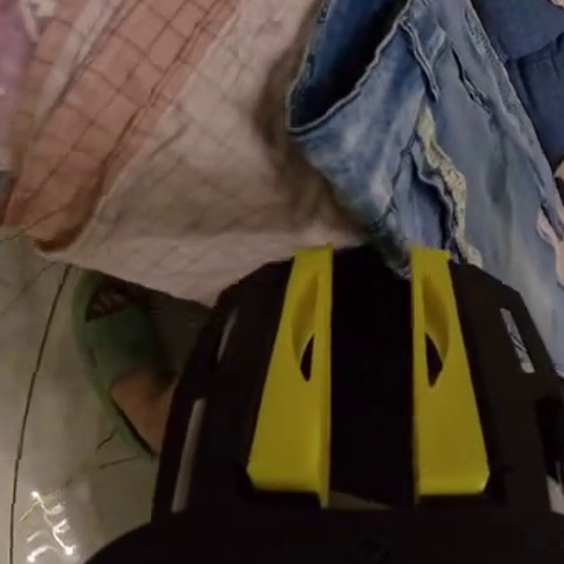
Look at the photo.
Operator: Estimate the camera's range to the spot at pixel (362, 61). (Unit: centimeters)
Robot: Roughly 26.4cm from the viewpoint.
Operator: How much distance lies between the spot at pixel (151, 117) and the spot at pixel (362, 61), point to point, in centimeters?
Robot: approx 16.7cm
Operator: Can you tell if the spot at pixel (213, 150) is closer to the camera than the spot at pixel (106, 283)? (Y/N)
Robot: Y
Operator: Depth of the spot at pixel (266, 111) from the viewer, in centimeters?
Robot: The spot at pixel (266, 111) sits about 23.4cm away.
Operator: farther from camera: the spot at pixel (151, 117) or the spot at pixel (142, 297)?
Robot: I'd go with the spot at pixel (142, 297).
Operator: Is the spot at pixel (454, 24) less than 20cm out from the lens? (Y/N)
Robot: N
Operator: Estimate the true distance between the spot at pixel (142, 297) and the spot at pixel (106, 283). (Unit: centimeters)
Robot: The distance is about 8.0cm.
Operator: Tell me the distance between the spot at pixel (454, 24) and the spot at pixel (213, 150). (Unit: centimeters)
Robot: They're about 52.8cm apart.
